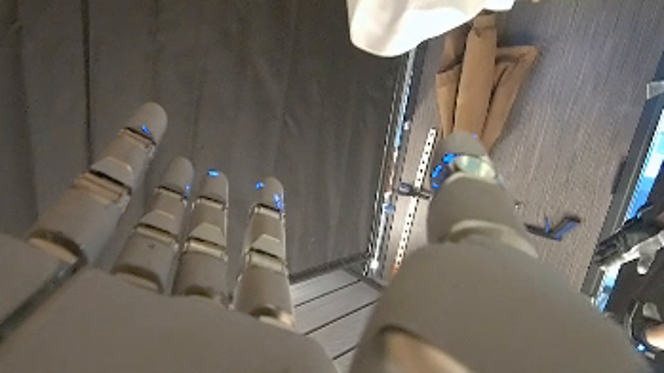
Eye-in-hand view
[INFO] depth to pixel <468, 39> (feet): 7.0
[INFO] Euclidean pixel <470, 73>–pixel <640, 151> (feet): 2.4
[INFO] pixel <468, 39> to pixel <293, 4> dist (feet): 5.0
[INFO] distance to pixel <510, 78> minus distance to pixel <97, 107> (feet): 5.1
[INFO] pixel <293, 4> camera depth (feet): 2.8
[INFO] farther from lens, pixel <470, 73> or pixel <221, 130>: pixel <470, 73>
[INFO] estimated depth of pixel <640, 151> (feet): 6.4
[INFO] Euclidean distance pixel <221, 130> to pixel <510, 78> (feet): 5.7
